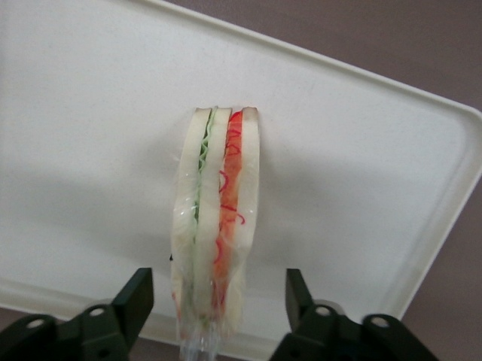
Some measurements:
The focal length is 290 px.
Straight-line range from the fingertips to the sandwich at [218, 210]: 3.8 cm.
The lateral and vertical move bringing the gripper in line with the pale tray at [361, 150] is 10.6 cm right and 6.7 cm up.
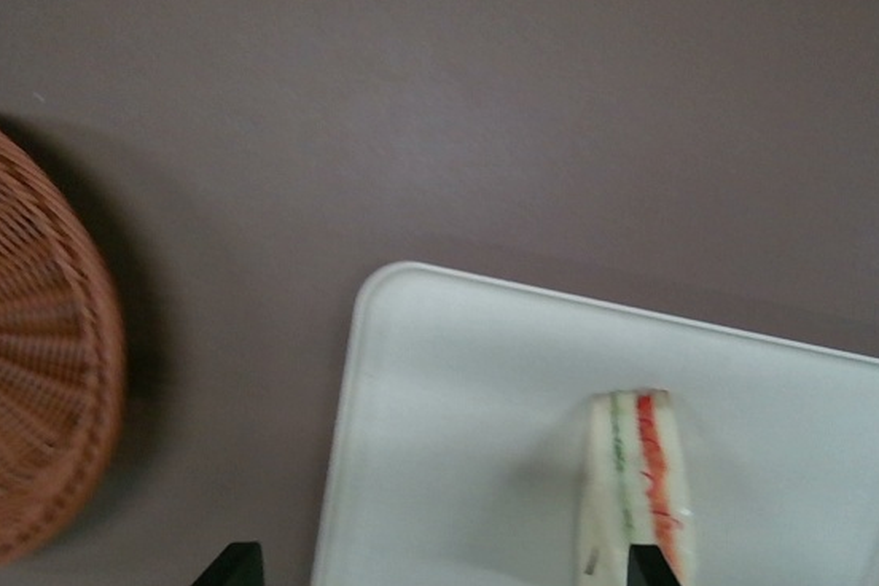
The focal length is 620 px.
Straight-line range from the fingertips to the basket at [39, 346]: 34.7 cm.
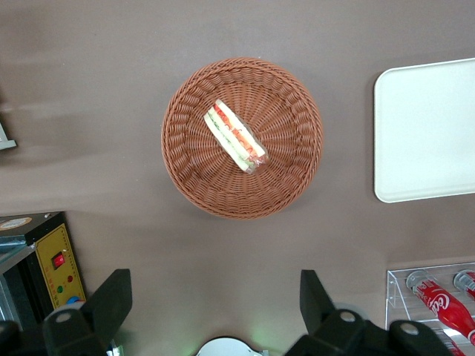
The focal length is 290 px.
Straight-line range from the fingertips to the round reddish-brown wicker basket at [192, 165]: 42.7 cm.
